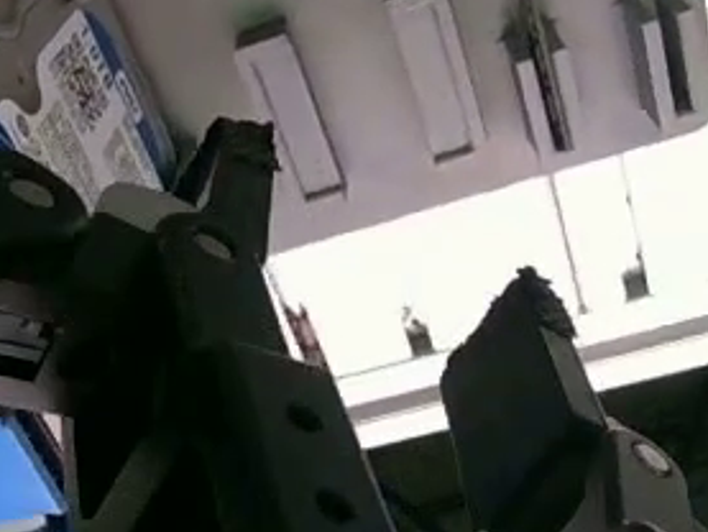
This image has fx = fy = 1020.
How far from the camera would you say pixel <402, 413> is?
~39.5 cm
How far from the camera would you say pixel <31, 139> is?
~22.5 cm
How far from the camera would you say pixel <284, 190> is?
~33.6 cm
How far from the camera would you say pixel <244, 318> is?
~10.3 cm
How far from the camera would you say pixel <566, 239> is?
~35.9 cm
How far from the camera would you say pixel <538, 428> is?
~12.8 cm
